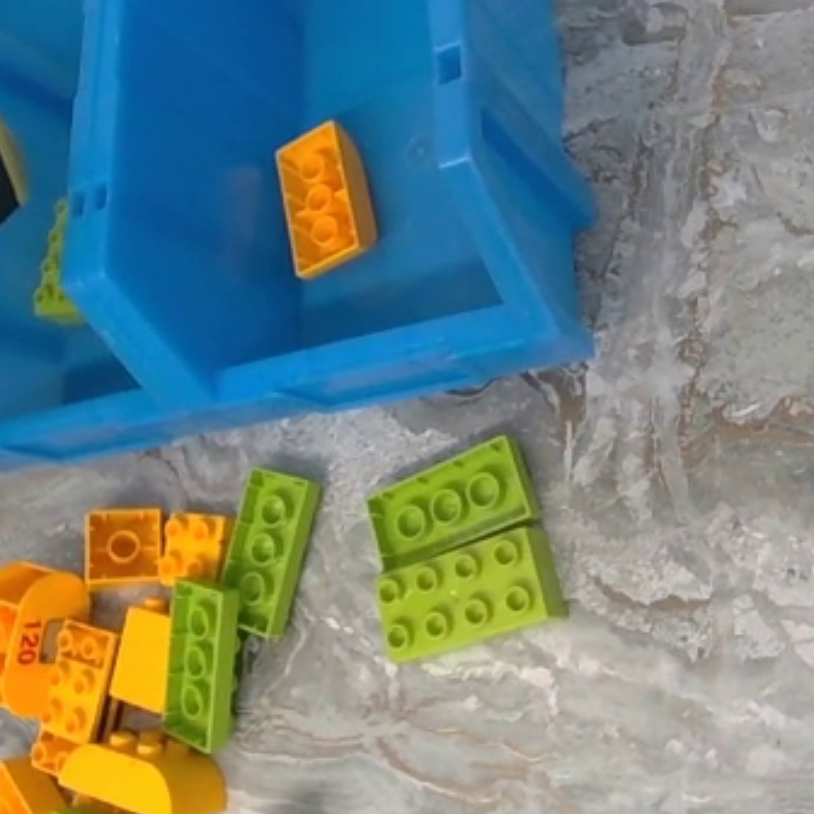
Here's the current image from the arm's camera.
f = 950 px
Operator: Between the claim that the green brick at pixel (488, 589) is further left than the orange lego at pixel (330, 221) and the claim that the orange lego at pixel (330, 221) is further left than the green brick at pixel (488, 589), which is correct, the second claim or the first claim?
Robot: The second claim.
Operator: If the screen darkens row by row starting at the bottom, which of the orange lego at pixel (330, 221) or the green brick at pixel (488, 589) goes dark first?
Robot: The green brick.
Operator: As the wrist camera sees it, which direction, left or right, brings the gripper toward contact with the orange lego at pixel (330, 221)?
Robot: Left.
